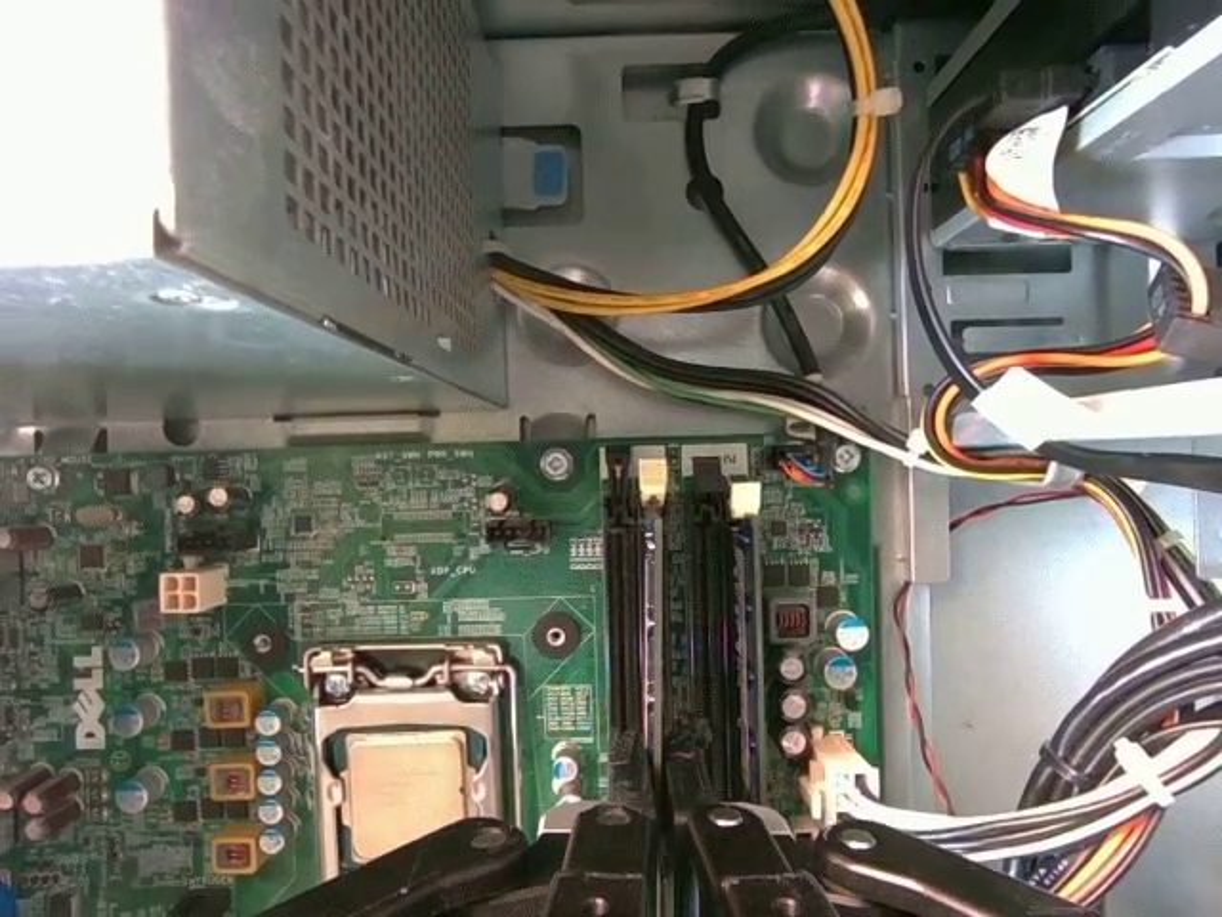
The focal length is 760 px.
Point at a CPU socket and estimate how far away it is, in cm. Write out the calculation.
Pixel: (407, 763)
Edges: (316, 764), (518, 745)
Size in pixels = √((518 − 316)² + (764 − 745)²) = 203 px
Physical size ≈ 5.0 cm
Distance = focal length × physical size ÷ size in pixels = 760 × 5.0 ÷ 203 = 18.7 cm
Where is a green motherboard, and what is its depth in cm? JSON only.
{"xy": [382, 556], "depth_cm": 19.2}
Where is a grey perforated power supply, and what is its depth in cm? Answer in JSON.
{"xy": [325, 193], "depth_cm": 7.8}
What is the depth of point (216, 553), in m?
0.191
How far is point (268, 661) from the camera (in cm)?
19.2
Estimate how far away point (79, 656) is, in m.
0.193
